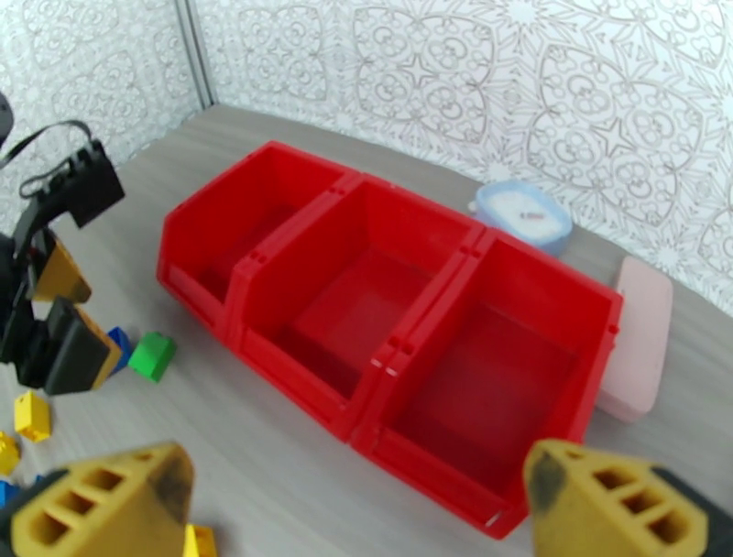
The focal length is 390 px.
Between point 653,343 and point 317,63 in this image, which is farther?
point 317,63

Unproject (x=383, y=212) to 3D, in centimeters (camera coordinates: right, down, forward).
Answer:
(1.7, -5.9, 32.7)

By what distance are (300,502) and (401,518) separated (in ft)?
0.232

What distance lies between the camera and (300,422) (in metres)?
0.271

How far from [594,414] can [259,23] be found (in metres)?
0.668

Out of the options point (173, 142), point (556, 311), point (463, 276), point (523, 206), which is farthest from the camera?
point (173, 142)

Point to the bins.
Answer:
(431,366)

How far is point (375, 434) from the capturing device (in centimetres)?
21.6

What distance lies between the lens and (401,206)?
30.9cm

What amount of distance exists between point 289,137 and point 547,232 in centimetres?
38.2

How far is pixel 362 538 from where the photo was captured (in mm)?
213

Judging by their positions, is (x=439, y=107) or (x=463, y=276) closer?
(x=463, y=276)

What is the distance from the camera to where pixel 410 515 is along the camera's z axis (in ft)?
0.727

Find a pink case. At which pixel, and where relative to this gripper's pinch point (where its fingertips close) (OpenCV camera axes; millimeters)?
[637, 344], offset (227, 4, 164)

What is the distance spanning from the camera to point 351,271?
355 mm

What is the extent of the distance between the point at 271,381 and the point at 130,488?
7.78 inches

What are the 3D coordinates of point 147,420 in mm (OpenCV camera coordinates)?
(-185, 119, 270)

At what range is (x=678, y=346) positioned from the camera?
0.276 m

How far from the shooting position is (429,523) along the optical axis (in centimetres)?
21.6
